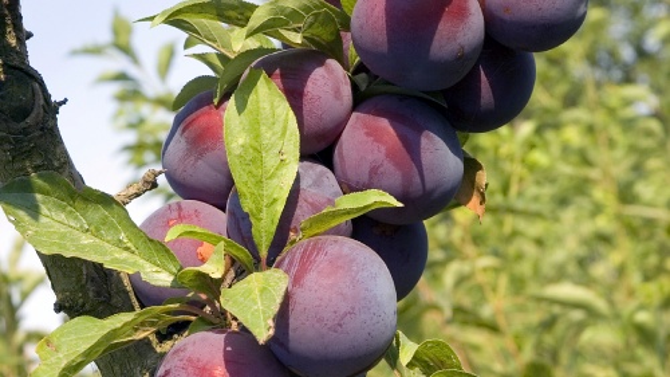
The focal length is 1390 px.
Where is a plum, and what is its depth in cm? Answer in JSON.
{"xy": [220, 357], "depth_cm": 49.4}
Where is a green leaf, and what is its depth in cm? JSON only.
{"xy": [261, 152], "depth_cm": 52.5}
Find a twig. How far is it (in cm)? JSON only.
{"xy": [140, 187], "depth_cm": 55.0}
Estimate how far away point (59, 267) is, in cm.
53.2
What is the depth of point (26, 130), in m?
0.526
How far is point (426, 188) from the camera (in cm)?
54.6
